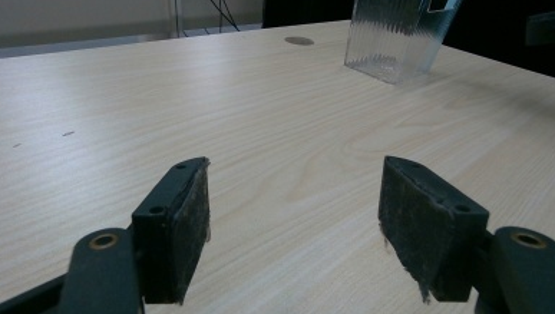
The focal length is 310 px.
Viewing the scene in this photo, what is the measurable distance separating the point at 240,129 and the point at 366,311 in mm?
169

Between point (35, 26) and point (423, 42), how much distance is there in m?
1.46

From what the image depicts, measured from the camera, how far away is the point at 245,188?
20.6 centimetres

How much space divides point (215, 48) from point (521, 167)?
37.5cm

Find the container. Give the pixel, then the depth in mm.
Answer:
(397, 33), 358 mm

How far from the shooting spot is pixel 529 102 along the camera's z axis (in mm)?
400

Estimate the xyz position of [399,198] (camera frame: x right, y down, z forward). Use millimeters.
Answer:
(35, 12, 91)

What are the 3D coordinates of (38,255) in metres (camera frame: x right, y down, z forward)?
(-0.117, 0.048, 0.148)

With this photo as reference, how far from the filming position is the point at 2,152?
20.5cm

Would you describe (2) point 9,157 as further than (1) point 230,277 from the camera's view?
Yes

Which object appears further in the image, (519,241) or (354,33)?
(354,33)

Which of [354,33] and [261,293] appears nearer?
[261,293]

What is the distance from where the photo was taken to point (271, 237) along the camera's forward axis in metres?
0.18

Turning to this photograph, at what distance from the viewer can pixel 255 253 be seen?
6.52 inches

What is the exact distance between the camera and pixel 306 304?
0.478ft

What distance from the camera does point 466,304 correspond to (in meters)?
0.15

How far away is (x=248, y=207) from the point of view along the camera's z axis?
192mm

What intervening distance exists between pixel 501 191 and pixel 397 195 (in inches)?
7.79
